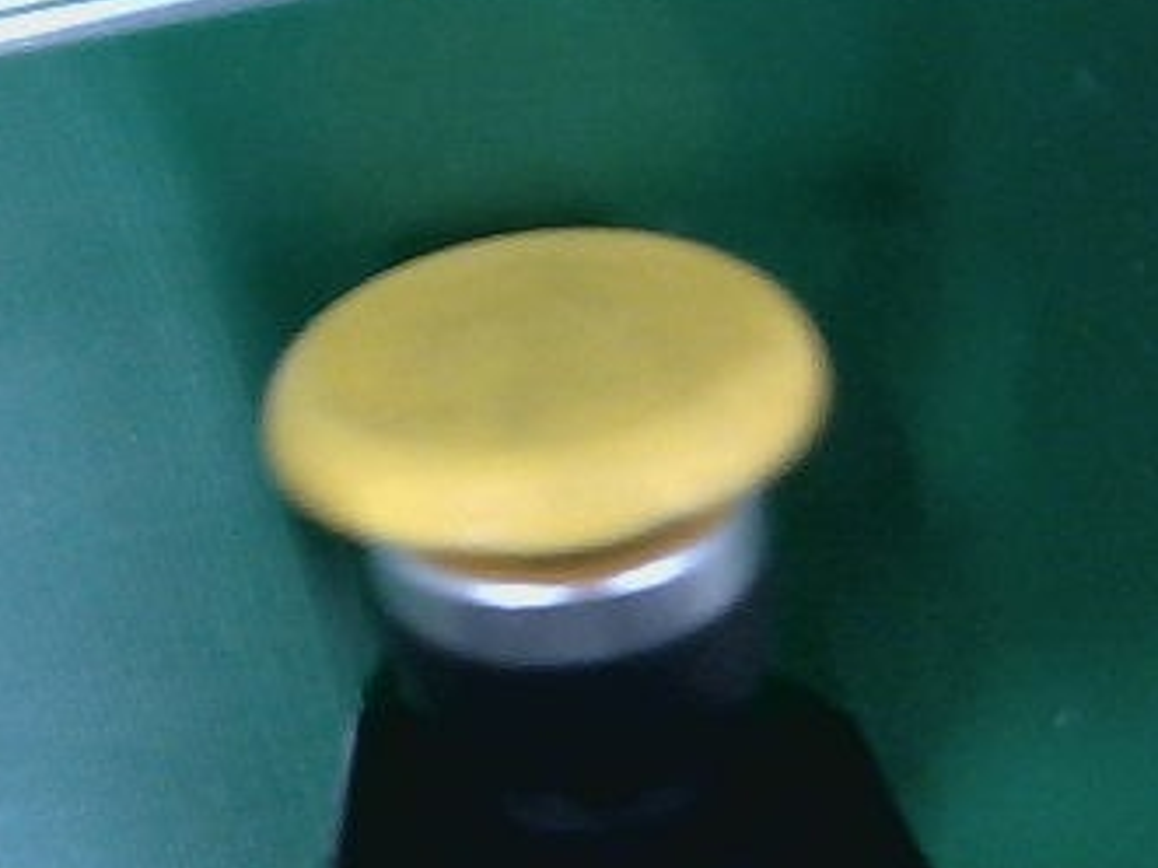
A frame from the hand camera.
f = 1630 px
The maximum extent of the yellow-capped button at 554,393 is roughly 4cm.
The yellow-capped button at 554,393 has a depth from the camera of 12cm.
